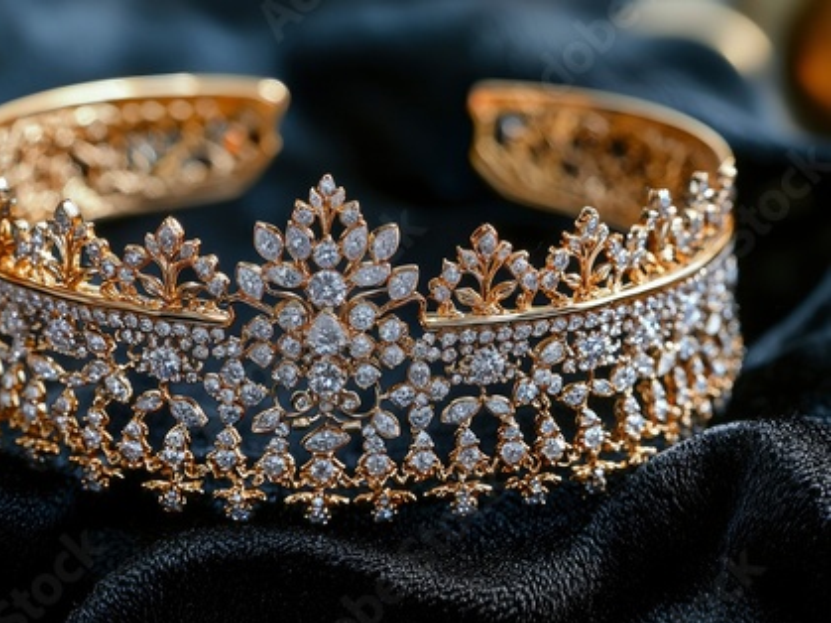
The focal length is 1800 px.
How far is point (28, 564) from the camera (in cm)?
15.2
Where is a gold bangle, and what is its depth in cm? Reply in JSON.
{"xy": [334, 302], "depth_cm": 14.5}
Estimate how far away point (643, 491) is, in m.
0.147
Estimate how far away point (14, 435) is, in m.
0.162
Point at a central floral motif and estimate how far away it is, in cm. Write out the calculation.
Location: (328, 344)
Edges: (324, 177), (328, 514)
Apparent size = √((328 − 324)² + (514 − 177)²) = 337 px
Physical size ≈ 2.7 cm
Depth = focal length × physical size ÷ apparent size = 1800 × 2.7 ÷ 337 = 14.4 cm
